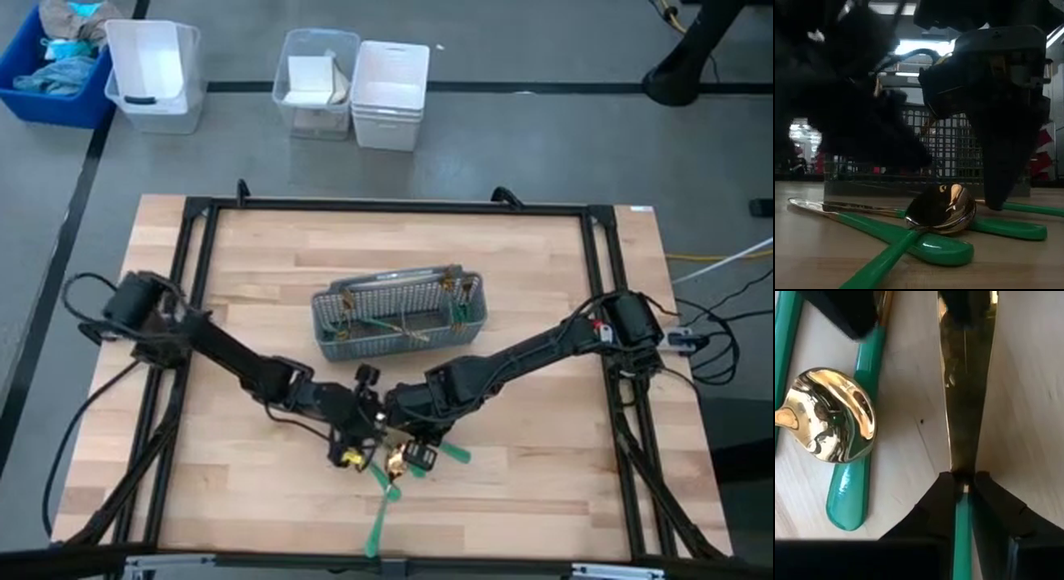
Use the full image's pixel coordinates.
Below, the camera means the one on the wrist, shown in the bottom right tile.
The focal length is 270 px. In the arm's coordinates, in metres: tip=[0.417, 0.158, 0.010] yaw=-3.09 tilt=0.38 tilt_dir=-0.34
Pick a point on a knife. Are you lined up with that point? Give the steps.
Knife: at (964, 398)
Spot straight below the gripper: (970, 475)
Offset right in the picture ≈ 0.000 m
Offset up in the picture ≈ 0.034 m
Picture right, in the arm's axes = (cos(yaw), sin(yaw)) = (cos(-3.09), sin(-3.09)) = (-0.999, -0.052)
Picture up, in the arm's axes = (-sin(yaw), cos(yaw)) = (0.052, -0.999)
Move = offset right × picture right + offset up × picture up = 0.000 × (-0.999, -0.052) + 0.034 × (0.052, -0.999) = (0.002, -0.034) m
New position = tip + move = (0.417, 0.158) + (0.002, -0.034) = (0.419, 0.124) m
Length of the move = √(0.002² + (-0.034)²) = 0.034 m
Lined up (within 0.02 m)? 0.034 ≥ 0.02, so no
